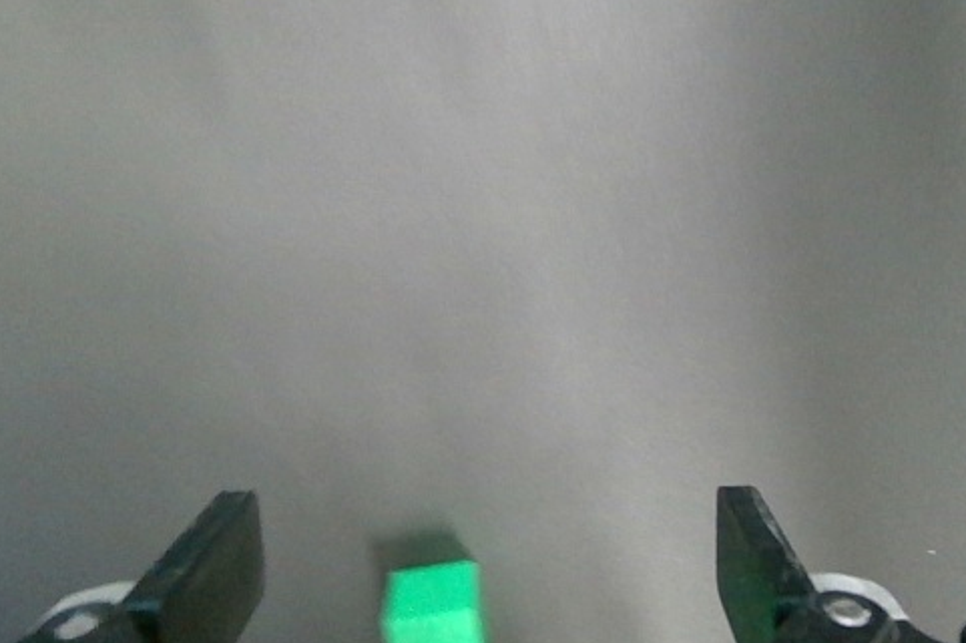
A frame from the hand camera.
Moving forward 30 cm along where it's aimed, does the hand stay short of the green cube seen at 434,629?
Nope
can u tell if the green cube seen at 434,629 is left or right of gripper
Left
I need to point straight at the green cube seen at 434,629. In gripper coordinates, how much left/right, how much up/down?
Left: 3.1 cm / down: 9.8 cm
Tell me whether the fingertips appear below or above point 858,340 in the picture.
Below
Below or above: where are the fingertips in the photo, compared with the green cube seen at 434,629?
Above
